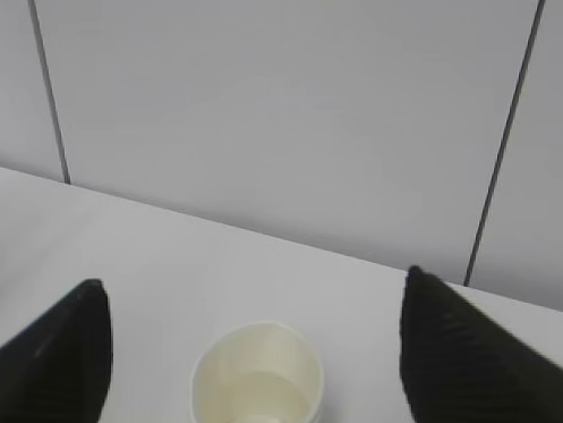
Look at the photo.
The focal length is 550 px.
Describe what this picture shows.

A robot gripper's two dark fingers are on either side of a pale, cup-like object on a white surface, with plain grey panels behind.

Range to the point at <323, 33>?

~15.9 inches

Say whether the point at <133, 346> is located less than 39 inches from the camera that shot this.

Yes

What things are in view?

A pale round object, a white surface, grey panels behind it and two dark gripper fingers.

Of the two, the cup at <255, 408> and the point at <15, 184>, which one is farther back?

The point at <15, 184>

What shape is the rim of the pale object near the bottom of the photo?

Round

